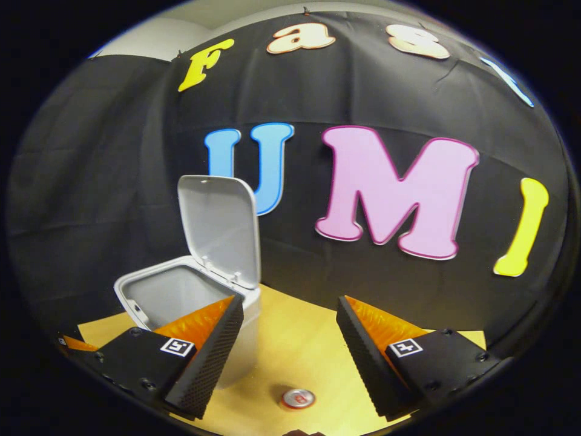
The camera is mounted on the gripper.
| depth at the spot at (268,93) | 45 centimetres. |
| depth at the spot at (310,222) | 48 centimetres. |
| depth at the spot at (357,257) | 45 centimetres. |
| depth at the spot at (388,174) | 36 centimetres. |
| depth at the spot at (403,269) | 40 centimetres. |
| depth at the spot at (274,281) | 65 centimetres. |
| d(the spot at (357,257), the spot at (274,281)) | 33 centimetres. |
